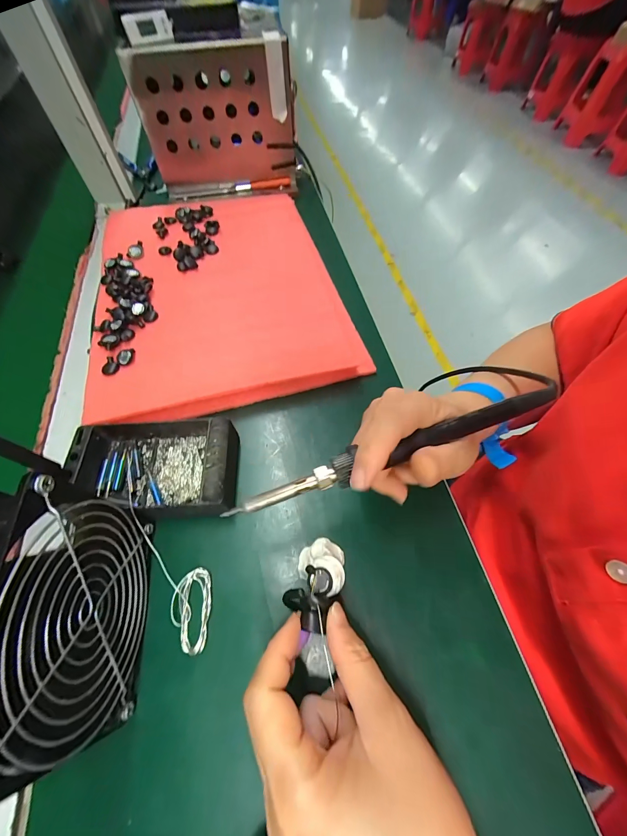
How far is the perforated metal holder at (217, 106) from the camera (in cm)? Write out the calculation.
Edge pixels: (130, 92), (293, 93)
Actual size ~ 22.4 cm
Size in the image = sqrt((293 - 130)**2 + (93 - 92)**2) = 163 px
Focal length ~ 320 px
Distance from the camera = focal length * actual size / size in the image = 320 * 22.4 / 163 = 44.0 cm
